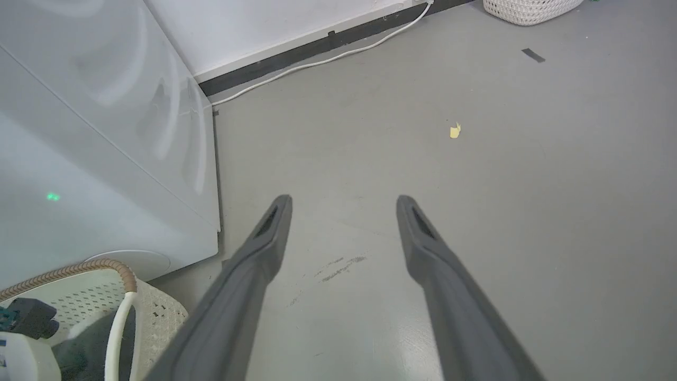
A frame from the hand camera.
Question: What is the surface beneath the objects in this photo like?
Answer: It is a smooth, grey floor with a few dark scuff marks.

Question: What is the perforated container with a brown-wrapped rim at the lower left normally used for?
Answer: Holding laundry or other items

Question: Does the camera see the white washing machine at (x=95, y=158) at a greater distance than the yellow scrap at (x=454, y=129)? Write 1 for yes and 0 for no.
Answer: 0

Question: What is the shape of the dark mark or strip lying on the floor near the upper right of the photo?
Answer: It is a short, narrow rectangle.

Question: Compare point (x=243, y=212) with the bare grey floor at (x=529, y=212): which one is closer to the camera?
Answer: The bare grey floor at (x=529, y=212)

